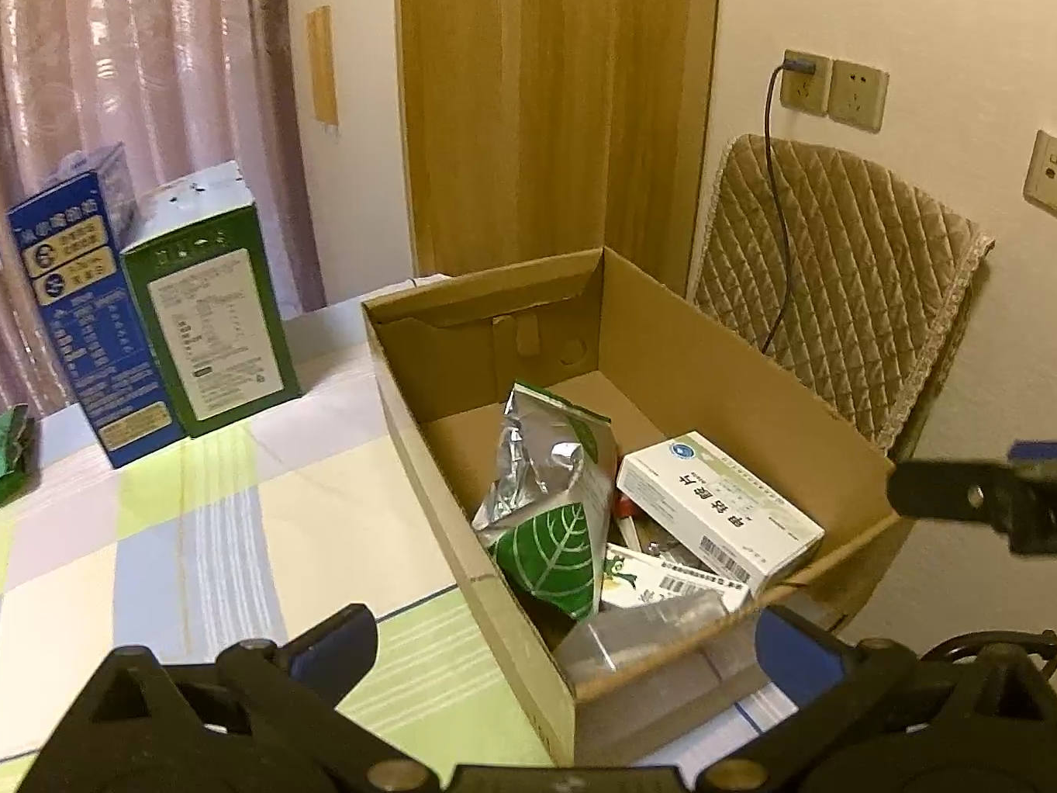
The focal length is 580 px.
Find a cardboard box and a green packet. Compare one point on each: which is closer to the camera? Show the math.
Cardboard box: at (196, 265), depth ≈ 39.0 cm
Green packet: at (541, 521), depth ≈ 30.5 cm
Comparison: 30.5 < 39.0
Closer: green packet
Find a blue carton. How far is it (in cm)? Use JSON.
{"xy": [115, 371], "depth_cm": 39.7}
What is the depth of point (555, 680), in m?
0.199
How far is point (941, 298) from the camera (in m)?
0.548
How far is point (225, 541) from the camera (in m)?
0.397
